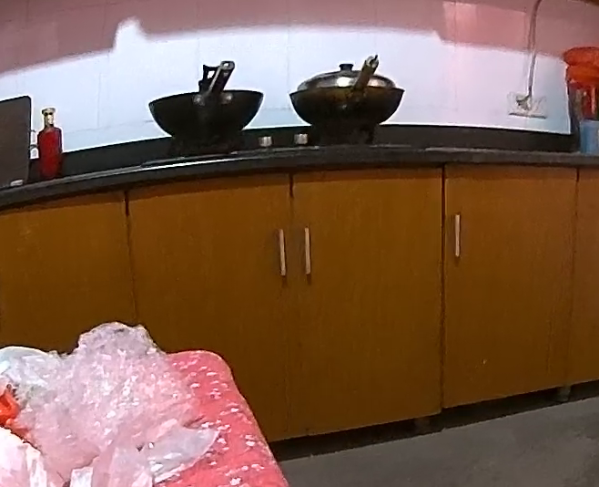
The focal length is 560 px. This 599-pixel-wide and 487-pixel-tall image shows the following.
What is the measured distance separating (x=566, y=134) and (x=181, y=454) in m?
2.04

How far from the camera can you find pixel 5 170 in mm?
1632

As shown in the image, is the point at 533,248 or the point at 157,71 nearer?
the point at 533,248

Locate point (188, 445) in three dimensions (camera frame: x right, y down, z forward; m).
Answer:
(-0.099, 0.165, 0.451)

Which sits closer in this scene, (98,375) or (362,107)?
(98,375)

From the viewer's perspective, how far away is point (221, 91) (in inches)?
53.54

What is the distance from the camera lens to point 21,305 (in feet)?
3.95

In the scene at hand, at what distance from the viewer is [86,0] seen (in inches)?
65.94

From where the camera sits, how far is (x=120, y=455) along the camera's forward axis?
1.312ft

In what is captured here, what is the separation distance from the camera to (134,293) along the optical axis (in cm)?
125.6

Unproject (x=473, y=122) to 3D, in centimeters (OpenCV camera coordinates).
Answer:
(60.8, -45.8, 194.7)

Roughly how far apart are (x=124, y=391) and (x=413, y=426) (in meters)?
1.20

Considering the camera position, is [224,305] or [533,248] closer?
[224,305]

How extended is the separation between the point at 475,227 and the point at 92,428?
3.783ft

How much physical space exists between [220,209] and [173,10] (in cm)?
88.0

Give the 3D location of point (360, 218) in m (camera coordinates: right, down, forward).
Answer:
(0.142, -0.060, 1.337)

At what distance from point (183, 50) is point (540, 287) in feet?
4.38

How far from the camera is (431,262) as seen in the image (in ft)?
4.53

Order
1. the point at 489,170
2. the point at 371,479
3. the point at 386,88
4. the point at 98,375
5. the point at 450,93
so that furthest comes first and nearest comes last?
the point at 450,93, the point at 386,88, the point at 489,170, the point at 371,479, the point at 98,375

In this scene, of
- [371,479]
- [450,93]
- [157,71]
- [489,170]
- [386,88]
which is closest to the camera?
[371,479]

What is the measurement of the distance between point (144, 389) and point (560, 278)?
1296 millimetres

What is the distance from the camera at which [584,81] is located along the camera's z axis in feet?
6.14

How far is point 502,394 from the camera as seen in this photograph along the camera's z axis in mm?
1476
